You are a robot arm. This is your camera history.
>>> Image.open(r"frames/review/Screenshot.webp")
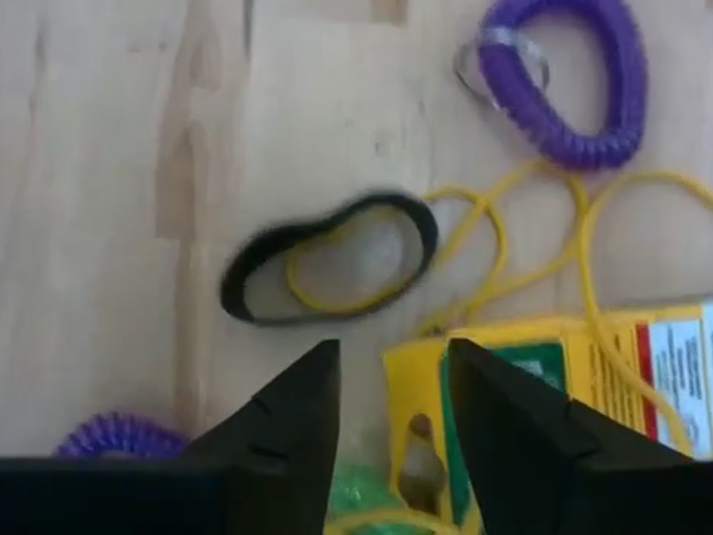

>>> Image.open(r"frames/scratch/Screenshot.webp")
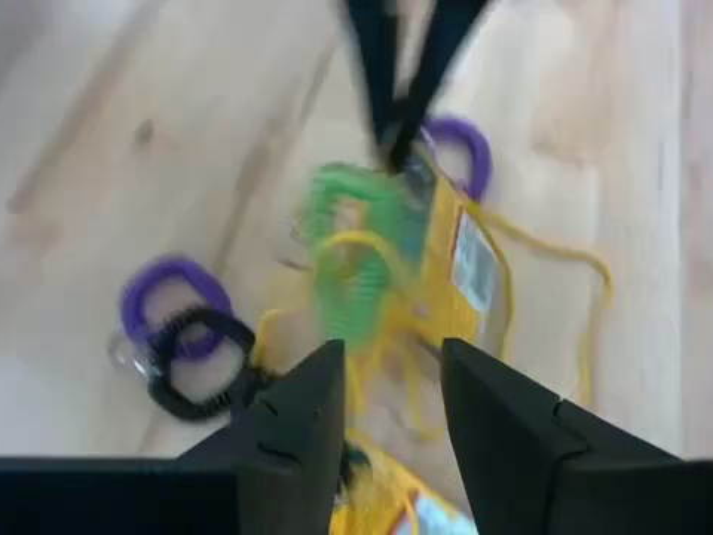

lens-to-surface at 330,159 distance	27 centimeters
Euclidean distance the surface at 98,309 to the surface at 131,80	14 centimeters
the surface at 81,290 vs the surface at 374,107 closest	The surface at 374,107
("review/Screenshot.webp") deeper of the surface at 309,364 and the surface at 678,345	The surface at 678,345
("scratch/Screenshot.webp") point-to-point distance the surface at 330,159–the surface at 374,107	12 centimeters
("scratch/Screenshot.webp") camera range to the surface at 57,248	24 centimeters
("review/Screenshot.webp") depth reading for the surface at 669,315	13 centimeters
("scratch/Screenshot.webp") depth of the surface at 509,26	33 centimeters
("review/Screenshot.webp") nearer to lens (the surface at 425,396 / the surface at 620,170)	The surface at 425,396
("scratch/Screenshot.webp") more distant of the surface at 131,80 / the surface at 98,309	The surface at 131,80
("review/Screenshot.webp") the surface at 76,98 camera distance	13 centimeters
